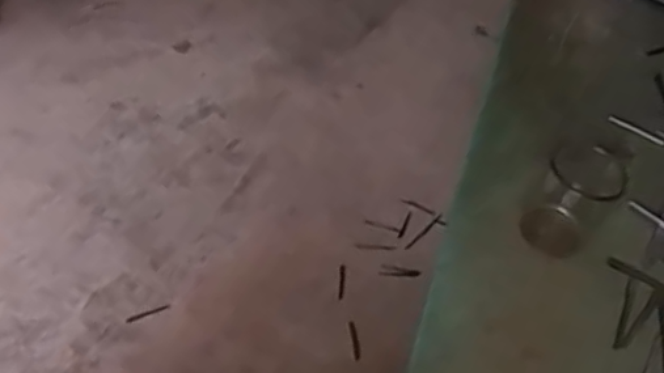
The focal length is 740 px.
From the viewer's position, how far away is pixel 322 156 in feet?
4.675

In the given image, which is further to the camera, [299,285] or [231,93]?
[231,93]

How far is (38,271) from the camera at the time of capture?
3.839 feet

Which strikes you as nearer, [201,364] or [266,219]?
[201,364]

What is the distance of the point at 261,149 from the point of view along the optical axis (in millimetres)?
1443

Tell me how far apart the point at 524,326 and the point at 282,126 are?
1020mm

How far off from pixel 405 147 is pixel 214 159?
36.3 centimetres

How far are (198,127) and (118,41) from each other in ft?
1.001

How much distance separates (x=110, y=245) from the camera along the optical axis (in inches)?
48.34

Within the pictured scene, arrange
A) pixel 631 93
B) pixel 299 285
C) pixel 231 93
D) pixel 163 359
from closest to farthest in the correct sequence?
pixel 631 93
pixel 163 359
pixel 299 285
pixel 231 93

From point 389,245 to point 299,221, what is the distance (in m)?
0.179

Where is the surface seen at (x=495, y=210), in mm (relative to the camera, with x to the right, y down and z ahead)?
(124, 18, 562)

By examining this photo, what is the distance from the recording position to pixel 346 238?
1298mm

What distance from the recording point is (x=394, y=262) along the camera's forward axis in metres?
1.252

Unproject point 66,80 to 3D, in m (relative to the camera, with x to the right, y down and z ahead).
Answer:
(-0.527, -0.211, 1.491)

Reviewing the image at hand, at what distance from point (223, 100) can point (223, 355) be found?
569 millimetres

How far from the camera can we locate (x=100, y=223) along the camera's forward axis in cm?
124.0

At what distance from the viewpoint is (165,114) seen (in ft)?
4.732

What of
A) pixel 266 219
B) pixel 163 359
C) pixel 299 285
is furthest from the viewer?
pixel 266 219

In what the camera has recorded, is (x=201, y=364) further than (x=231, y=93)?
No

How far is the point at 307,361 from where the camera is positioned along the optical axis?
44.49 inches

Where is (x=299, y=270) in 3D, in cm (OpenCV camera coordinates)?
(-5.5, 14.2, 126.3)

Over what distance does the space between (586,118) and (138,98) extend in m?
1.013
